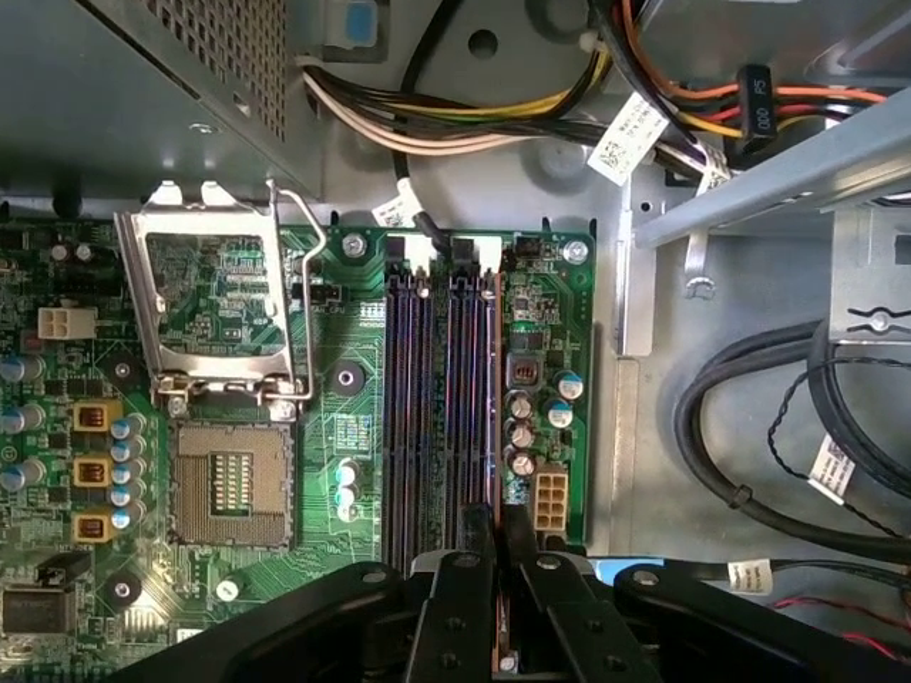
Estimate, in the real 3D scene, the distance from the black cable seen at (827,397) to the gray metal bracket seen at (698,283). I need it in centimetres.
5.8 cm
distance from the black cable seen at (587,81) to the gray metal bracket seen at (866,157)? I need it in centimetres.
10.7 cm
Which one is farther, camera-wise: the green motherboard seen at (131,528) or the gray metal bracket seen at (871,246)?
The green motherboard
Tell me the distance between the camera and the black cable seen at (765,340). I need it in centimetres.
19.0 cm
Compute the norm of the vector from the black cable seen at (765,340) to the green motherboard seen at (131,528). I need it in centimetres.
22.5 cm
